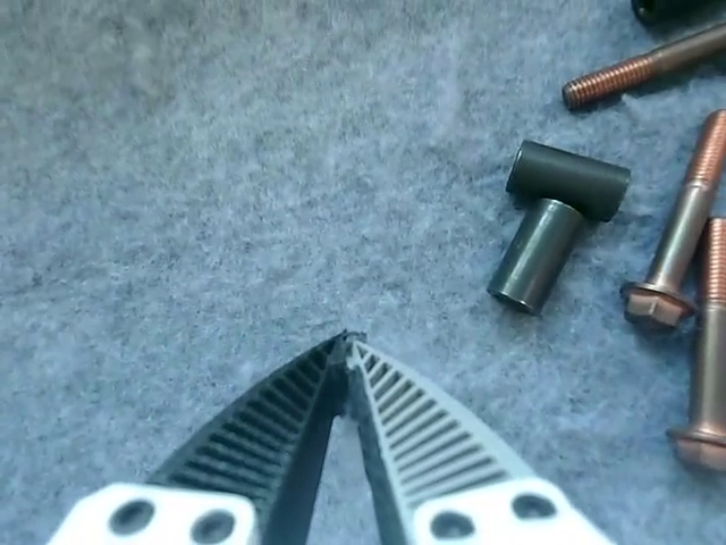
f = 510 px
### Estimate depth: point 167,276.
About 19.8 cm

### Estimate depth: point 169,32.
About 22.0 cm

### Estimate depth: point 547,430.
About 16.1 cm

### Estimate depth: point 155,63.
About 21.8 cm

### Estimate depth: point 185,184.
About 20.4 cm

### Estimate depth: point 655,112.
About 17.4 cm

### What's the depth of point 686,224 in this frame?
About 15.8 cm

